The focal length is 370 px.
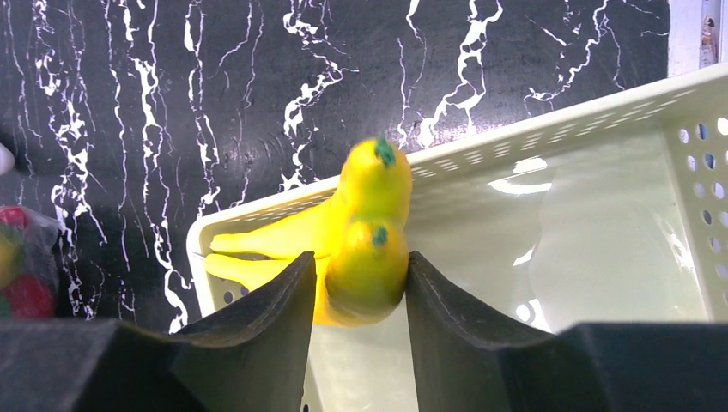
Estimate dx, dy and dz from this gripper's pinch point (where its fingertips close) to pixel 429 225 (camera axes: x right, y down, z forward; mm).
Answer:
(47, -8, 112)

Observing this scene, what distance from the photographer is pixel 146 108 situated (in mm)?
340

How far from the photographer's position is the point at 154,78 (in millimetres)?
334

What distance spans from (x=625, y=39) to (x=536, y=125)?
0.118 metres

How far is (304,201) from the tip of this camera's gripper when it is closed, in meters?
0.075

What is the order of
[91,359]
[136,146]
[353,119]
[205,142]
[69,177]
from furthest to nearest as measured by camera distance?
[69,177] > [136,146] > [205,142] > [353,119] > [91,359]

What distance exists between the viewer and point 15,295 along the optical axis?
1.067 ft

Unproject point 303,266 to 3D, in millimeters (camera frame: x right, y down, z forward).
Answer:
(-20, 19, 122)

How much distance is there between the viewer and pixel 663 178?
8.48 inches

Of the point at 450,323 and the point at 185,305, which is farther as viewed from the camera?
the point at 185,305

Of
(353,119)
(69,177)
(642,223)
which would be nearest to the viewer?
(642,223)

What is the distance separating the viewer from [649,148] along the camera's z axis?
0.216 meters

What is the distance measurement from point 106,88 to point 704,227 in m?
0.475

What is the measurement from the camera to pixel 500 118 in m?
0.244

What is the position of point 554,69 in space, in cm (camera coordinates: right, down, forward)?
(11.9, -8.8, 23.2)

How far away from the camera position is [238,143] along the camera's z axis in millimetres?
311

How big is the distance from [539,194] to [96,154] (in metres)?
0.401

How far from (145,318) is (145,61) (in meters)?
0.242

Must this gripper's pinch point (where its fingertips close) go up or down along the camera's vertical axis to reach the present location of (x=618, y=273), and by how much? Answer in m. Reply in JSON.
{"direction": "down", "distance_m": 0.020}

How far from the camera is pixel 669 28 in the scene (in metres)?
0.212

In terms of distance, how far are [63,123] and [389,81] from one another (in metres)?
0.345

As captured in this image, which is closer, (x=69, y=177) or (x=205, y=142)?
(x=205, y=142)

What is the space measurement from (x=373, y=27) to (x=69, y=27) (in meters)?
0.317

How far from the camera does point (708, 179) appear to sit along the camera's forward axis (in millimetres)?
183

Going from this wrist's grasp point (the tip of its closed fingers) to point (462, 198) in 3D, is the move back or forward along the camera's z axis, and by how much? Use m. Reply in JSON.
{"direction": "forward", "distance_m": 0.103}

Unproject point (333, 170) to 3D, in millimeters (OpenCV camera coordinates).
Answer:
(-24, -30, 284)

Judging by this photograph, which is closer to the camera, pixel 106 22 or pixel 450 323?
pixel 450 323
